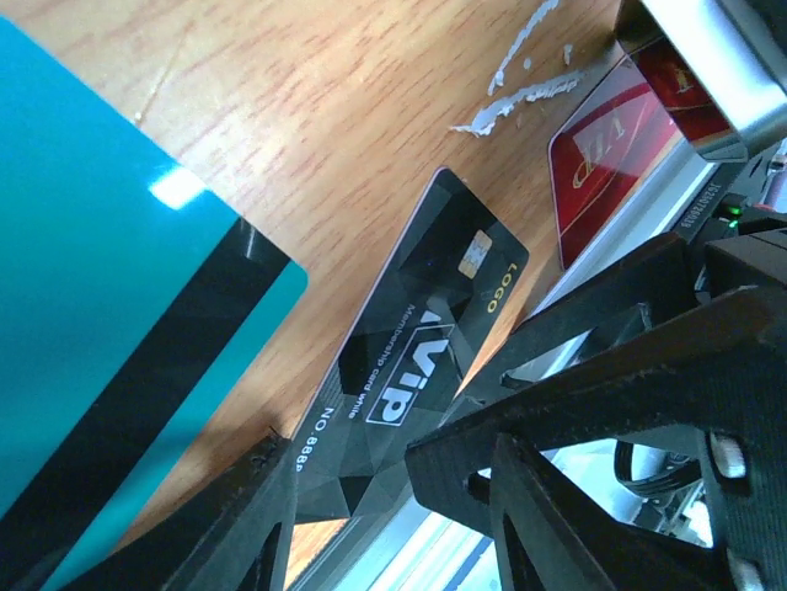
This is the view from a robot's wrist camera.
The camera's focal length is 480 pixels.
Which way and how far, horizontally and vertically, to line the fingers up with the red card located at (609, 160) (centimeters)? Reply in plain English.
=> Needs 7 centimetres to the right and 4 centimetres up to point at the red card located at (609, 160).
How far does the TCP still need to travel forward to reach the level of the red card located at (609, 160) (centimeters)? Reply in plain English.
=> That'd be 8 centimetres.
